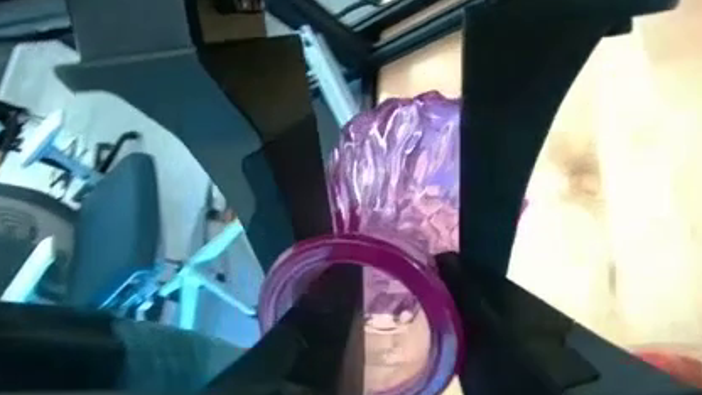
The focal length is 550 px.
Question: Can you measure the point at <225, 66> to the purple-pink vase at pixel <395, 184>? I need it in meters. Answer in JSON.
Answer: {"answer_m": 0.044}

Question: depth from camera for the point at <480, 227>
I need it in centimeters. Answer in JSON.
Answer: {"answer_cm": 11.3}

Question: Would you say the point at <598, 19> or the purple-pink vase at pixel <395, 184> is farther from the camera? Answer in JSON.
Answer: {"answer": "purple-pink vase at pixel <395, 184>"}

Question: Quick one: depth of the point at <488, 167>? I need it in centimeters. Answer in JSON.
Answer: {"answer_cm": 11.0}

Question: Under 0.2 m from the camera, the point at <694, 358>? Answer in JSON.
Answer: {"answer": false}

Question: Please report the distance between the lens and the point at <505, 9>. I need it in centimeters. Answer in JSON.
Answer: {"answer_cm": 9.4}

